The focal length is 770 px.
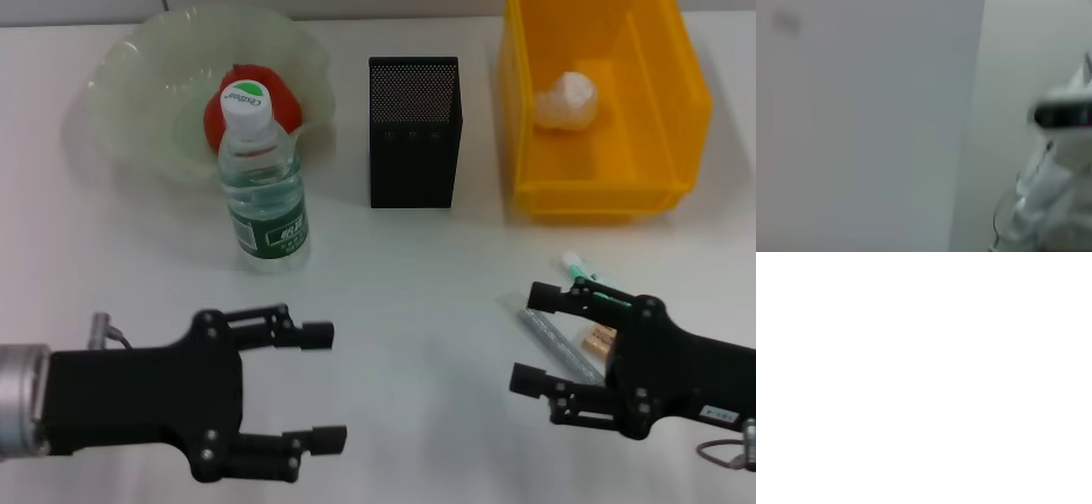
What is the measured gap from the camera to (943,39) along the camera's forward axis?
2.690 feet

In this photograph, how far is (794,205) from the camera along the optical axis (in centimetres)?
84.9

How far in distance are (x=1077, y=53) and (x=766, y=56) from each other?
185.7 centimetres

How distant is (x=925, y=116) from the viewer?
2.718 feet

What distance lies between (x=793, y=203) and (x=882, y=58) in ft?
0.62

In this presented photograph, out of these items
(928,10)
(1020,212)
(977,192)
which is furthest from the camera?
(977,192)

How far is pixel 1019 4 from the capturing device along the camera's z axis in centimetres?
256.7

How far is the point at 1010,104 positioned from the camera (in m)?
2.59

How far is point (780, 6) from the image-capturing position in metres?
0.83

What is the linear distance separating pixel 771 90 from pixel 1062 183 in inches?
48.04

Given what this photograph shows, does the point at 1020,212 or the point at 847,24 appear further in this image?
the point at 1020,212

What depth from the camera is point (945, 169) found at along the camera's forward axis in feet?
2.73

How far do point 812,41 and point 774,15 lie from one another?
0.05 meters

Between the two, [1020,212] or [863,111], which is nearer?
[863,111]

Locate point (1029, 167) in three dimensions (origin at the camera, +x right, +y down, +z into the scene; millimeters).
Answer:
(287, 111, 2087)

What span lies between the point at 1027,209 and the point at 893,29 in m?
1.23

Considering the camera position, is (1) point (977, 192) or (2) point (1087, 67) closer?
(2) point (1087, 67)

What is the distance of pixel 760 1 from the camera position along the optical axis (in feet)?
2.73

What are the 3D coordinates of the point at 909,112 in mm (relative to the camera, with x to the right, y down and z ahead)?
(-16, -14, 829)

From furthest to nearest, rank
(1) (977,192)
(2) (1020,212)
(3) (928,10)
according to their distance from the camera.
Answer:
(1) (977,192) > (2) (1020,212) > (3) (928,10)

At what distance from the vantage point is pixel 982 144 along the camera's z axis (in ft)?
8.59

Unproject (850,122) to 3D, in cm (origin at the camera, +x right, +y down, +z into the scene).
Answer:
(-8.0, -0.3, 83.5)

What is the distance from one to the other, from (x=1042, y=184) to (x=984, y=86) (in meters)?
0.72
